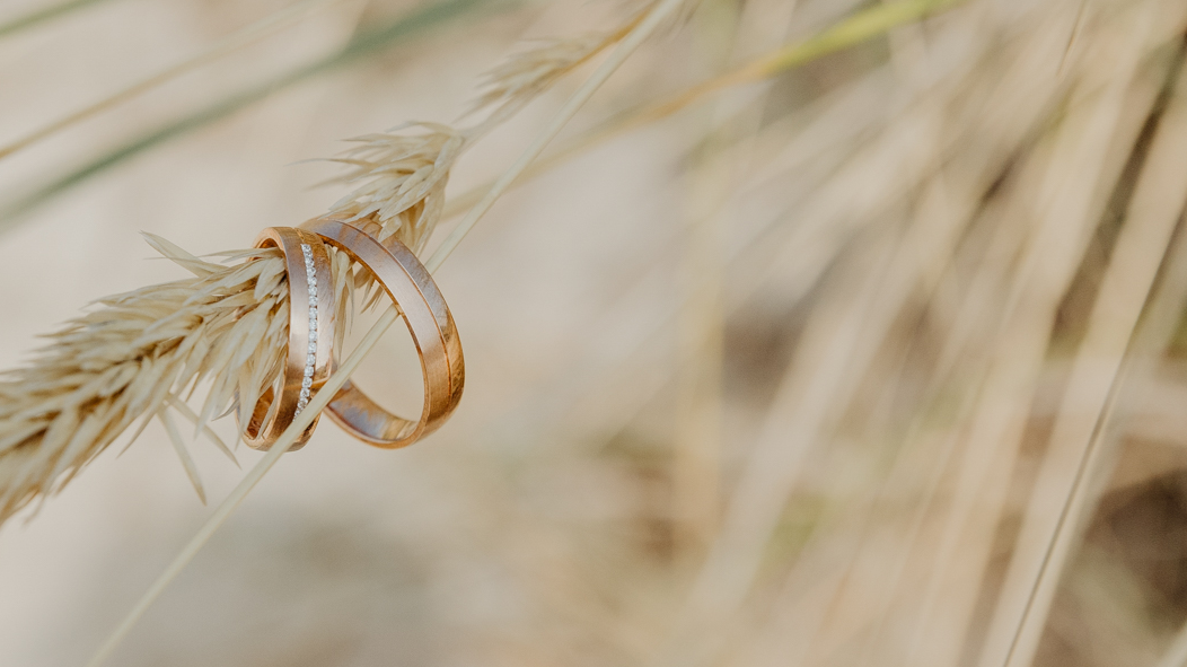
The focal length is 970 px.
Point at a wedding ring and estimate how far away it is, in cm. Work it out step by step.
Pixel: (423, 334)
Endpoints: (385, 243), (415, 440)
Apparent span = √((415 - 385)² + (440 - 243)²) = 199 px
True span ≈ 2.0 cm
Depth = focal length · true span / apparent span = 970 · 2.0 / 199 = 9.7 cm
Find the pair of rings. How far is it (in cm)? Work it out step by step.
Pixel: (323, 326)
Endpoints: (340, 221), (369, 442)
Apparent span = √((369 - 340)² + (442 - 221)²) = 223 px
True span ≈ 2.1 cm
Depth = focal length · true span / apparent span = 970 · 2.1 / 223 = 9.1 cm
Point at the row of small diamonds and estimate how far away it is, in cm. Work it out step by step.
Pixel: (310, 330)
Endpoints: (300, 412), (310, 248)
Apparent span = √((310 - 300)² + (412 - 248)²) = 164 px
True span ≈ 1.5 cm
Depth = focal length · true span / apparent span = 970 · 1.5 / 164 = 8.9 cm
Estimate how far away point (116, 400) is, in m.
0.07
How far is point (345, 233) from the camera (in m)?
0.09
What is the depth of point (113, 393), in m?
0.07
